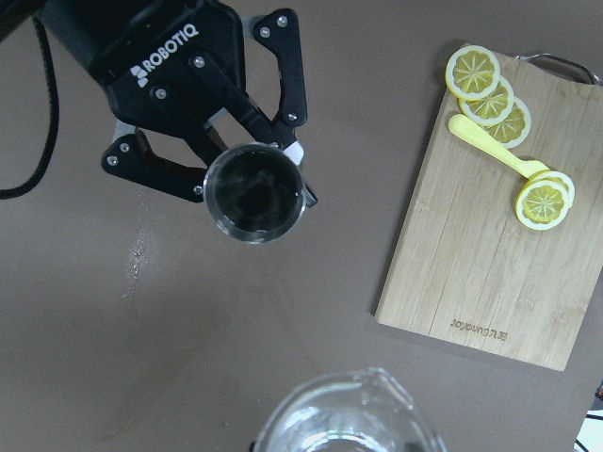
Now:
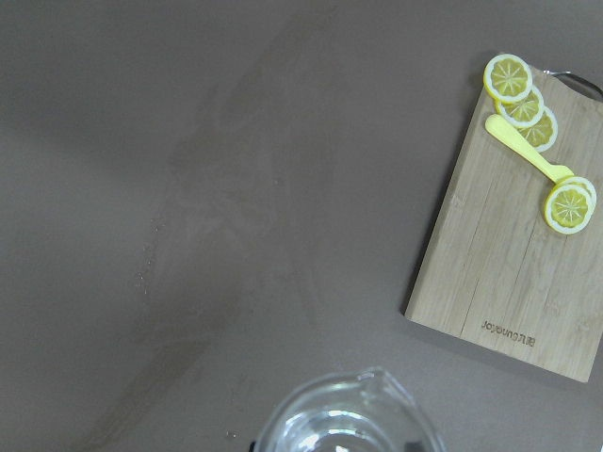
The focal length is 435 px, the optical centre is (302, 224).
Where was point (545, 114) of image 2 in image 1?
[515, 107]
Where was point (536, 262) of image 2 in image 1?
[508, 259]
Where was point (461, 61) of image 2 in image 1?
[424, 56]
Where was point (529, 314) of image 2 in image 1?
[500, 310]
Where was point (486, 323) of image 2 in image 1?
[455, 321]
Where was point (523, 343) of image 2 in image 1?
[494, 337]
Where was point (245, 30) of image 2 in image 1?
hidden
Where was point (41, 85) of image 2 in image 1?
[19, 134]
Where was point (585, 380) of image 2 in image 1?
[561, 369]
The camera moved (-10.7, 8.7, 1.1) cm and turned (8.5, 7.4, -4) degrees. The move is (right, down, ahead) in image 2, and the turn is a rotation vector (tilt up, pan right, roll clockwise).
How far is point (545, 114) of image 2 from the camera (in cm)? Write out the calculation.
In image 1: (515, 107)
Lens distortion: small
Without the rotation = (515, 107) rotated by (-8.5, -7.4, 4) degrees = (450, 190)
Shift in x = 450 − 545 = -95 px
Pixels from centre = 450 − 302 = 148 px
Depth = (focal length × move right − pixels from centre × move ahead) ÷ shift = (435 × (-10.7) − 148 × 1.1) ÷ (-95) = (-4654.5 − 162.8) ÷ (-95) = -4817.3 ÷ (-95) = 50.7 cm
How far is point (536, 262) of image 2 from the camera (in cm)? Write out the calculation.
In image 1: (508, 259)
Lens distortion: small
Without the rotation = (508, 259) rotated by (-8.5, -7.4, 4) degrees = (442, 334)
Shift in x = 442 − 536 = -94 px
Pixels from centre = 442 − 302 = 140 px
Depth = (focal length × move right − pixels from centre × move ahead) ÷ shift = (435 × (-10.7) − 140 × 1.1) ÷ (-94) = (-4654.5 − 154) ÷ (-94) = -4808.5 ÷ (-94) = 51.2 cm
